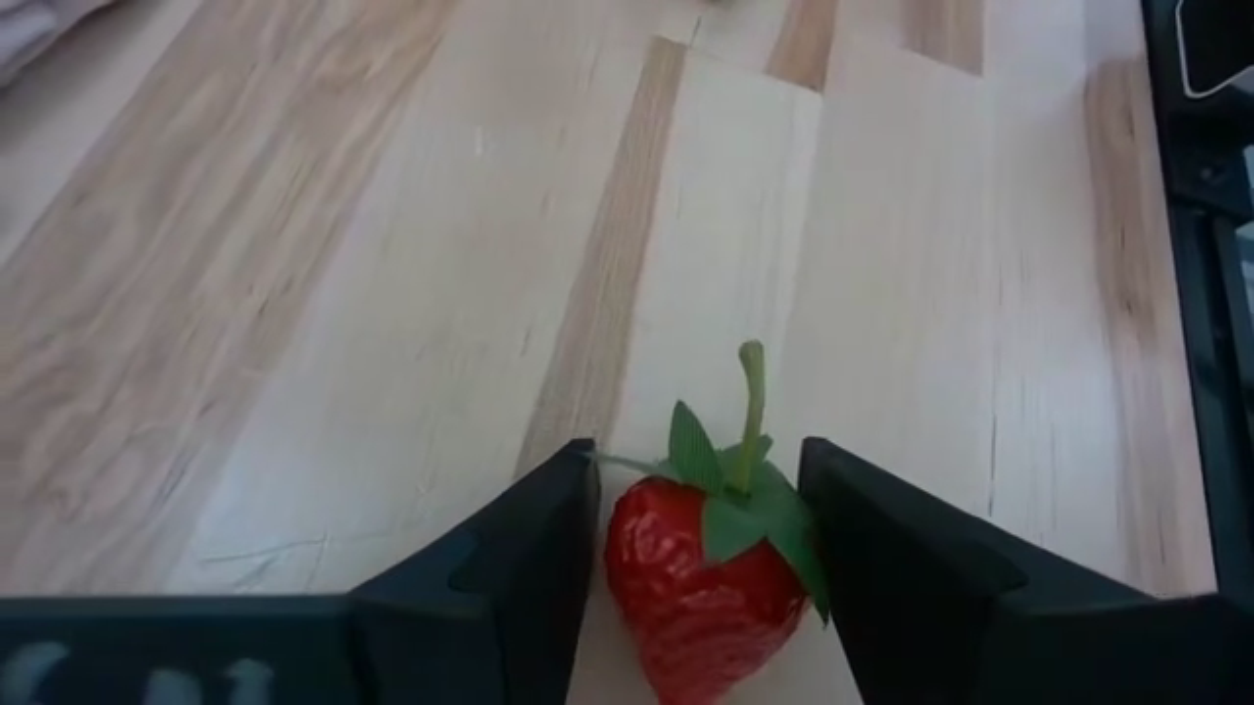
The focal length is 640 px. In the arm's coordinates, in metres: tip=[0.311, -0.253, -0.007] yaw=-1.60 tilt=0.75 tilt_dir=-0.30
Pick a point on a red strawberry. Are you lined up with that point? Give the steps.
Red strawberry: pixel (704, 576)
Where the gripper would land if lowered vertically: (692, 469)
Gap right in the picture ≈ -0.003 m
Gap up in the picture ≈ -0.018 m
Picture right, in the arm's axes = (cos(yaw), sin(yaw)) = (cos(-1.60), sin(-1.60)) = (-0.029, -1.000)
Picture up, in the arm's axes = (-sin(yaw), cos(yaw)) = (1.000, -0.029)
Move = gap right * picture right + gap up * picture up = -0.003 * (-0.029, -1.000) + (-0.018) * (1.000, -0.029) = (-0.018, 0.004) m
Goal = tip + move = (0.311, -0.253) + (-0.018, 0.004) = (0.293, -0.249) m
Length of the move = sqrt((-0.018)^2 + 0.004^2) = 0.018 m
Lined up (within 0.02 m)? 0.018 < 0.02, so yes
